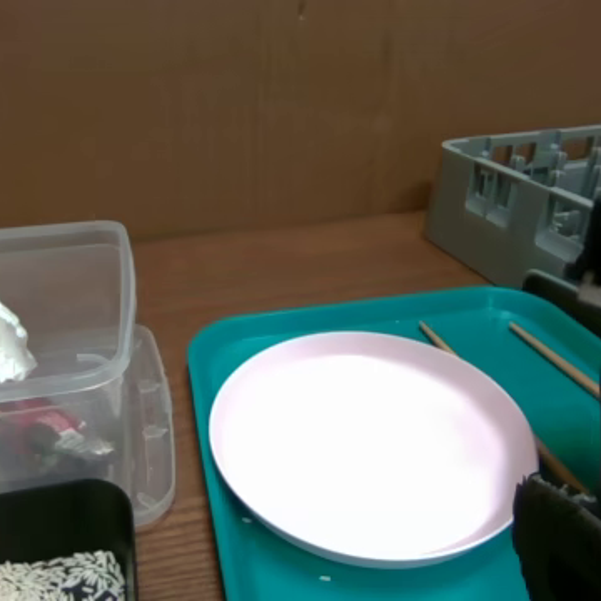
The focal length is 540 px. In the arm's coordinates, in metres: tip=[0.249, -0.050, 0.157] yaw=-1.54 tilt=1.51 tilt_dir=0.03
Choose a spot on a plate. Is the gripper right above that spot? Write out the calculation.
Plate: pixel (376, 453)
Where the gripper would land: below the picture
Offset right in the picture: about 0.071 m
Offset up in the picture: about 0.170 m
Picture right, in the arm's axes = (cos(yaw), sin(yaw)) = (cos(-1.54), sin(-1.54)) = (0.031, -1.000)
Picture up, in the arm's axes = (-sin(yaw), cos(yaw)) = (1.000, 0.031)
Move = offset right * picture right + offset up * picture up = 0.071 * (0.031, -1.000) + 0.170 * (1.000, 0.031) = (0.172, -0.066) m
New position = tip + move = (0.249, -0.050) + (0.172, -0.066) = (0.421, -0.116) m
Length of the move = sqrt(0.172^2 + (-0.066)^2) = 0.184 m
Lined up (within 0.02 m)? 0.184 >= 0.02, so no
